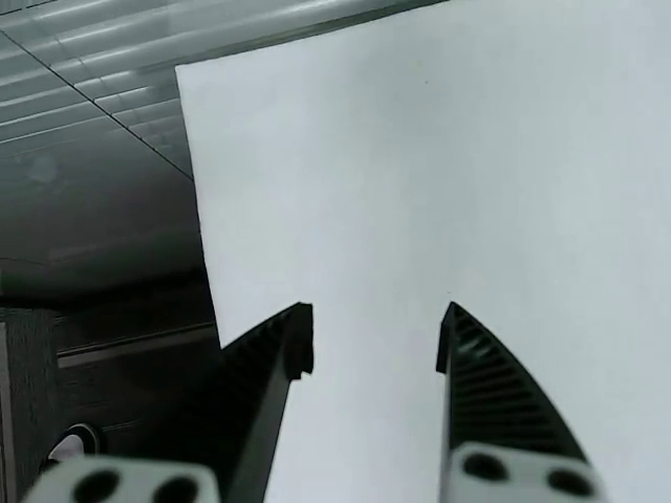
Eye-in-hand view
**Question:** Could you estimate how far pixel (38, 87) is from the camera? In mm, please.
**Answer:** About 313 millimetres.

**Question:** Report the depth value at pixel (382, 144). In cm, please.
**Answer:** About 26.0 centimetres.

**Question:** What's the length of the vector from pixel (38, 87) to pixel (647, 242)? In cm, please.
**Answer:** About 37.5 centimetres.

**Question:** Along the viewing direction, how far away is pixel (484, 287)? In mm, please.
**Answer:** About 242 millimetres.

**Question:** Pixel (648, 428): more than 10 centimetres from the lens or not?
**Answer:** Yes.

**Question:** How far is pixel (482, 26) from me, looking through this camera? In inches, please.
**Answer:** About 10.4 inches.

